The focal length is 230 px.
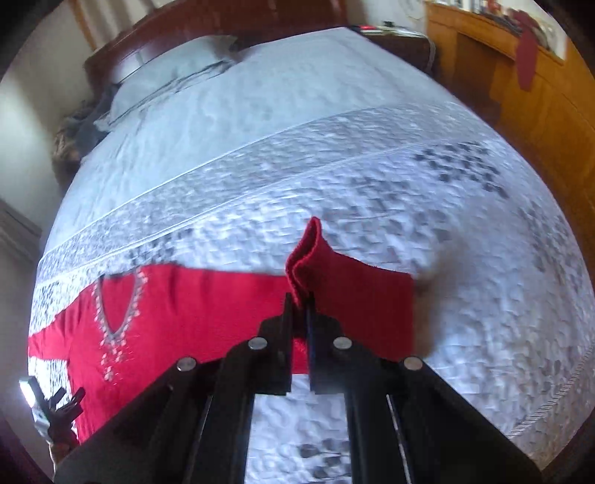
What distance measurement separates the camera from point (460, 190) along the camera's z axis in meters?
0.280

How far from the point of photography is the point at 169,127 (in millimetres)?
630

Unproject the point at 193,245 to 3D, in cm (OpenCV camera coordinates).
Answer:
(-18.4, 0.1, 37.0)

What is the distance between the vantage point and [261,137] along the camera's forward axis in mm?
456

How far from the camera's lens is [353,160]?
14.04 inches

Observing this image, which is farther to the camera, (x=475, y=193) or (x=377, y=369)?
(x=475, y=193)

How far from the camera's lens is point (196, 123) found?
1.922 ft

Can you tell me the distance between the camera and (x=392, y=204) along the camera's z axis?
29.9 cm

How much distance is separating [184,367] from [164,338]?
11.96 inches

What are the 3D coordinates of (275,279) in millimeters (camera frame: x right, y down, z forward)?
(-31, 44, 291)

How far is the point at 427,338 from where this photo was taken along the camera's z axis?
21.0cm

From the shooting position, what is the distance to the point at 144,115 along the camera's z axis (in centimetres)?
77.7

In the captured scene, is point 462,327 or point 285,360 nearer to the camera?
point 285,360

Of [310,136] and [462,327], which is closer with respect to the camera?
[462,327]

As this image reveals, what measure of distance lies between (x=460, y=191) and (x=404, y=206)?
10.5 cm

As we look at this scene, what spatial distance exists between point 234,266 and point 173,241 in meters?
0.164

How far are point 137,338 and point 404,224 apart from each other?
0.468 meters

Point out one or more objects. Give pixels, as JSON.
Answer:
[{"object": "wooden cabinet", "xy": [539, 104]}, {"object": "pillow", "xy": [174, 60]}]
